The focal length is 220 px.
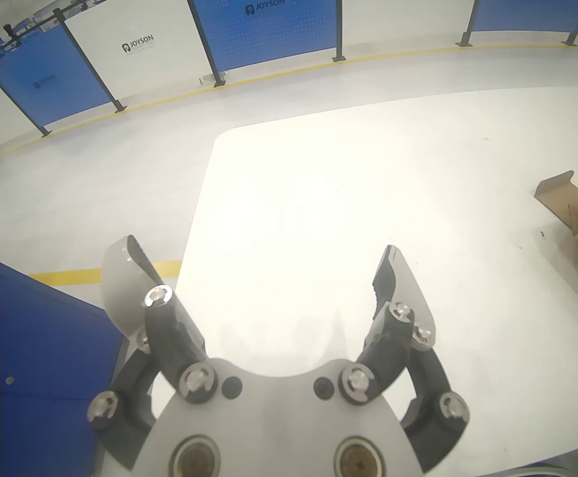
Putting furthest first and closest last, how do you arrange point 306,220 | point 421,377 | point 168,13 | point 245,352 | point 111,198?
point 168,13 → point 111,198 → point 306,220 → point 245,352 → point 421,377

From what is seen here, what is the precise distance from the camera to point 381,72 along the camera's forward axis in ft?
7.02

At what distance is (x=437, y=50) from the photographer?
2244 mm

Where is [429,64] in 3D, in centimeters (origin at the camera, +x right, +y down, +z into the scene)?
(153.7, -180.5, 208.4)

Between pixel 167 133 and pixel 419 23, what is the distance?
305.5 cm

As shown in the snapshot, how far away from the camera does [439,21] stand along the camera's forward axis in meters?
2.12

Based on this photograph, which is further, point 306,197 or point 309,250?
point 306,197

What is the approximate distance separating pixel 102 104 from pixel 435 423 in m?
4.41

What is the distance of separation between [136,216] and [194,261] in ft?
5.42

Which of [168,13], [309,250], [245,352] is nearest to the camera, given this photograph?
[245,352]

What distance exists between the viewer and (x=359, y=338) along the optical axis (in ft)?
0.72

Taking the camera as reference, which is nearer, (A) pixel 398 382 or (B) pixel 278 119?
(A) pixel 398 382

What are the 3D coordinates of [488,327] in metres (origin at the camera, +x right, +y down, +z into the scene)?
(0.209, 0.090, 0.203)

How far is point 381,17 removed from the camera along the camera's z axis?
216.1 cm

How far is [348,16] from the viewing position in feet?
7.14

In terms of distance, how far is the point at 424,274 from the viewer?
24.7cm

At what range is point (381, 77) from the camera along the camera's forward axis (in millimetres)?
2095

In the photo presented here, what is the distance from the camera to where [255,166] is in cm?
43.0

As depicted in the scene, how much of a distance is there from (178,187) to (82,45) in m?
2.53

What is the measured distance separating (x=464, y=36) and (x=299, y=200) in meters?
3.52

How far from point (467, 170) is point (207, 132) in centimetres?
229.2

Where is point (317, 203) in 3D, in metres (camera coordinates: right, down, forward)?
(0.057, -0.055, 0.342)

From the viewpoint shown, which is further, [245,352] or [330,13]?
[330,13]
